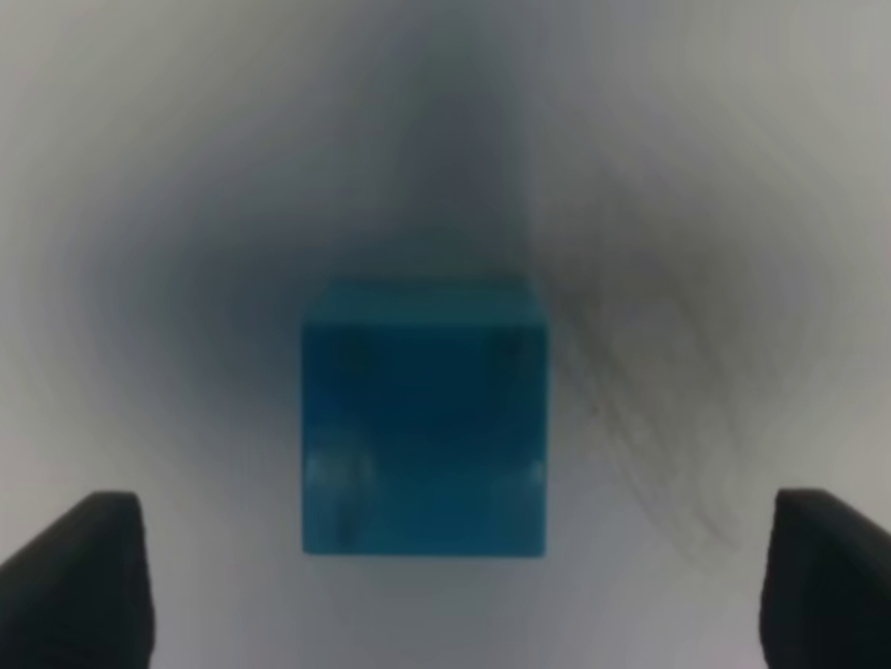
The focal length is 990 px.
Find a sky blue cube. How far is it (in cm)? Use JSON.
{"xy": [424, 375], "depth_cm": 16.4}
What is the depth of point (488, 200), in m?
0.197
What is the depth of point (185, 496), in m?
0.209
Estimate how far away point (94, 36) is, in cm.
19.3
